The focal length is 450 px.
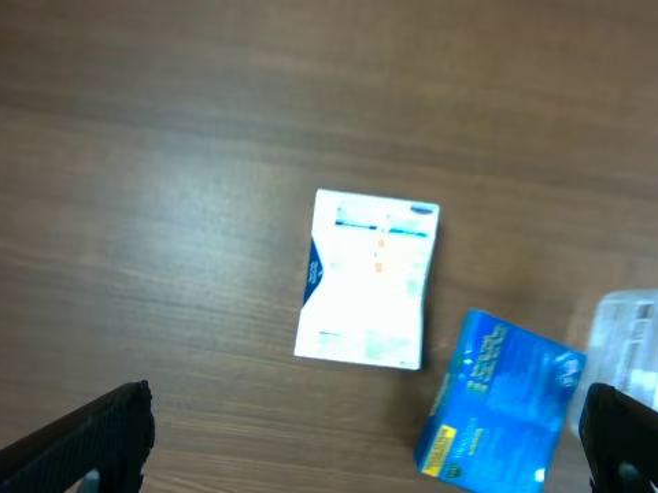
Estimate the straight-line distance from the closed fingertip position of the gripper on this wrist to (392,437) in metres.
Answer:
0.241

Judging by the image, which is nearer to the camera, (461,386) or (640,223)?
(461,386)

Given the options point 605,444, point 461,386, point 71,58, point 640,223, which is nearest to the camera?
point 605,444

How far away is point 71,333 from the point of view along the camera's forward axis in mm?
327

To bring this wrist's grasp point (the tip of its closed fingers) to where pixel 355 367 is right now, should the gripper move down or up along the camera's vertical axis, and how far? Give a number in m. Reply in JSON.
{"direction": "down", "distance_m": 0.052}

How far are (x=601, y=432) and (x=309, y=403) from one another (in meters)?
0.253

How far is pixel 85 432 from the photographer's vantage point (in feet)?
0.254

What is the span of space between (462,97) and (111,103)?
260 mm

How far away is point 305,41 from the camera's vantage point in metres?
0.338

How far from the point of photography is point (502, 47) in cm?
33.1

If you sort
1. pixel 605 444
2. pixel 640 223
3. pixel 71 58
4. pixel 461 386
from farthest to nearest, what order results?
pixel 71 58 > pixel 640 223 > pixel 461 386 > pixel 605 444

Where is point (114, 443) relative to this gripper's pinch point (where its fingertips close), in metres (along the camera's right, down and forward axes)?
(-0.047, 0.002, -0.009)

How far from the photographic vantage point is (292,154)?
33.1cm

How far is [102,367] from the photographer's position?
0.324 meters

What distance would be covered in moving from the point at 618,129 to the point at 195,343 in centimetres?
35.3

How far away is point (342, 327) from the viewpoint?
0.279 metres

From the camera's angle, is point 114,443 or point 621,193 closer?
point 114,443

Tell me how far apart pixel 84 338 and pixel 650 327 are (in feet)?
1.323

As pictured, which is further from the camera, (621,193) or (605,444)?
(621,193)

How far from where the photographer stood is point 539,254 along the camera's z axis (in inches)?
12.44

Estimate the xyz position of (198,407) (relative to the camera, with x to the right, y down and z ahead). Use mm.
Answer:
(-90, 112, 318)

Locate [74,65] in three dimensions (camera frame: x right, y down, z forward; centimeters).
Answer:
(-18.6, -13.4, 34.4)

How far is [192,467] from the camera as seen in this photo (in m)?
0.315

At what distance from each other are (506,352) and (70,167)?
331 mm

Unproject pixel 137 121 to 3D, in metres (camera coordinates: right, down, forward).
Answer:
(-0.139, -0.092, 0.339)

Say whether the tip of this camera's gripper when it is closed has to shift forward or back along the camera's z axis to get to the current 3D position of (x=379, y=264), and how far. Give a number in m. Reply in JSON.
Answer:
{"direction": "forward", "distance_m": 0.185}

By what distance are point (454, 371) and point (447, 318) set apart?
0.134 feet
